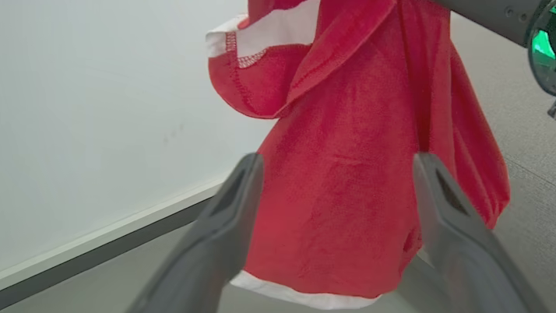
**The spot at pixel (16, 243): less than 80 centimeters from camera? Answer yes or no.**
Yes

**The spot at pixel (96, 147): less than 30 centimeters from camera? Answer yes or no.**
No

**The spot at pixel (51, 312): less than 80 centimeters from camera? Answer yes or no.**
Yes

**The spot at pixel (85, 8): less than 20 centimeters from camera? Answer yes or no.**
No

**The spot at pixel (441, 308): less than 37 centimeters from camera? Answer yes or no.**
No

**The spot at pixel (103, 143): less than 100 centimeters from camera? Answer yes or no.**
Yes

**how far is the spot at pixel (441, 308) from the spot at pixel (85, 8) in real life
[centimeters]**
67 centimeters

**For this image, determine the depth of the spot at pixel (168, 29). [centimeters]**
57 centimeters

